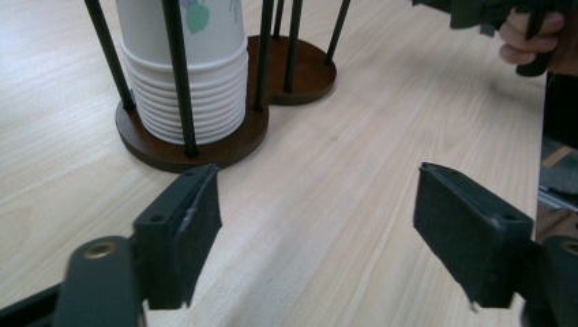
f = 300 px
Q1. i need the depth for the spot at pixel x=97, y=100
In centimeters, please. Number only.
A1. 23

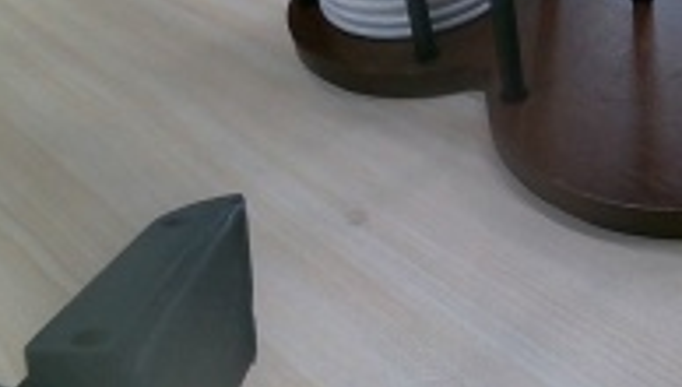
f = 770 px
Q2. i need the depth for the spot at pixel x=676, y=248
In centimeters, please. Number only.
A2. 18

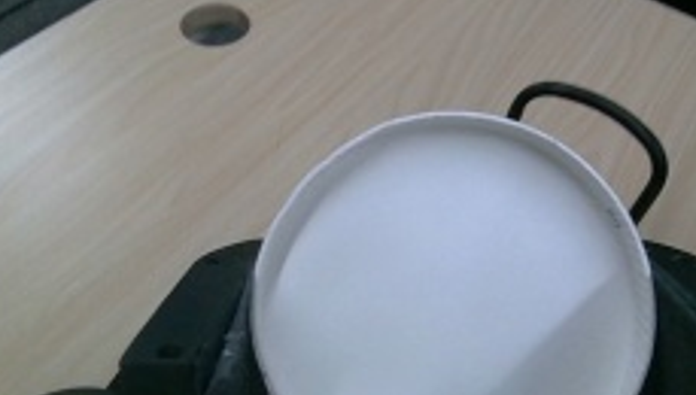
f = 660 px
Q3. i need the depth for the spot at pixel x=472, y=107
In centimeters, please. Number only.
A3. 44

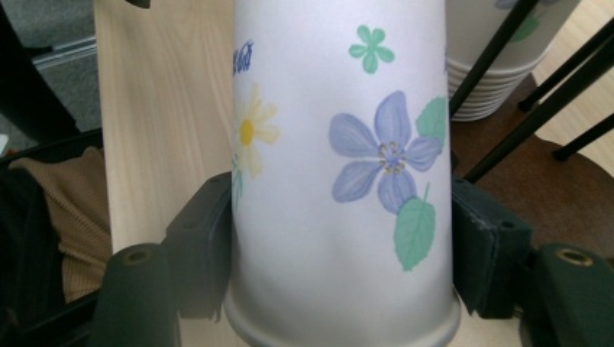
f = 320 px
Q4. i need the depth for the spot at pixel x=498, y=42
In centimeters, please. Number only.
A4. 13

